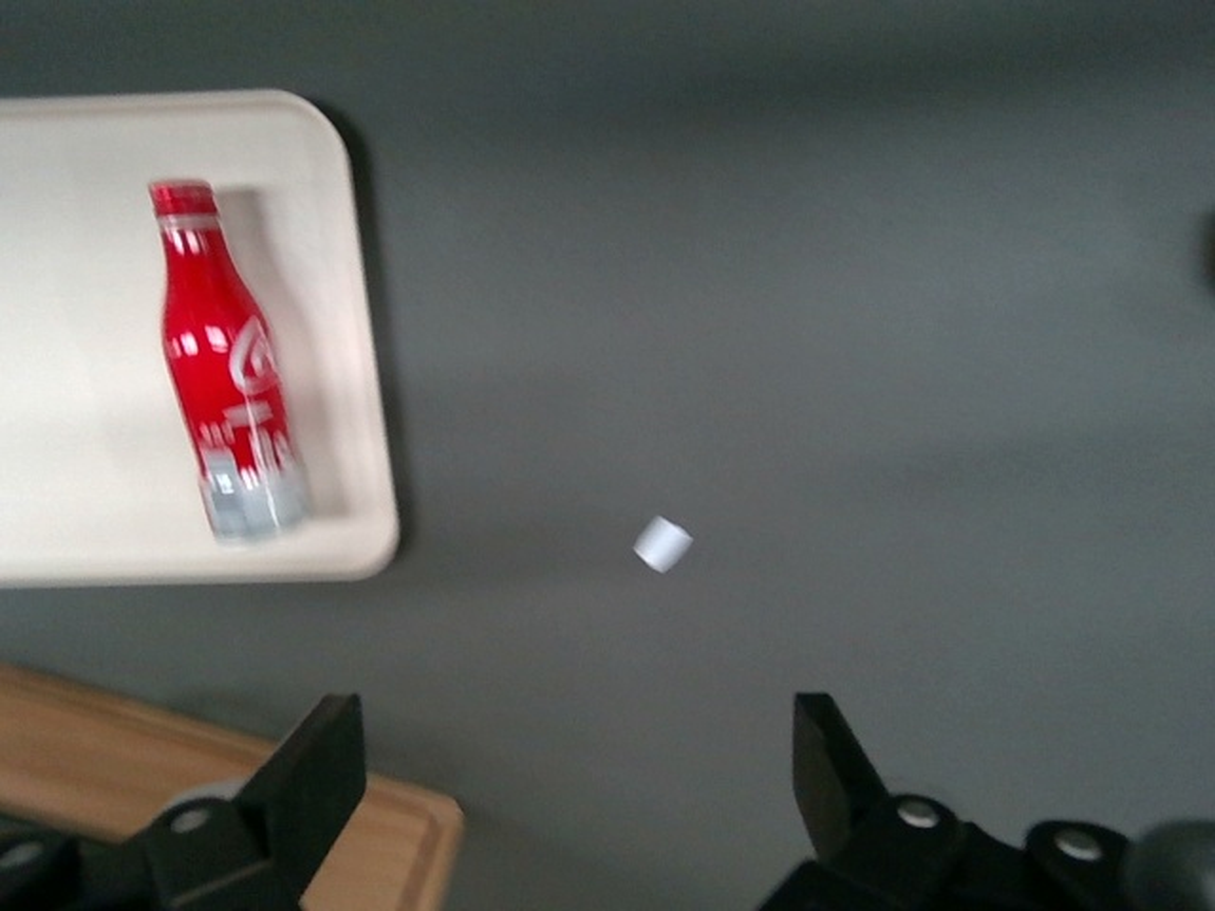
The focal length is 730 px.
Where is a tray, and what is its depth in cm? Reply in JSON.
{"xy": [99, 494], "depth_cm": 43.6}
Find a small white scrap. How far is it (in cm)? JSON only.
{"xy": [665, 541], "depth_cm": 44.0}
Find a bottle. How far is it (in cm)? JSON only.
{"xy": [217, 336], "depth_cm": 35.8}
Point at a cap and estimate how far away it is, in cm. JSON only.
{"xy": [175, 198], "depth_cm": 34.3}
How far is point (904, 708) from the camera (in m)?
0.47
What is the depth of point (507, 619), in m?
0.46
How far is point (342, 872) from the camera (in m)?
0.41
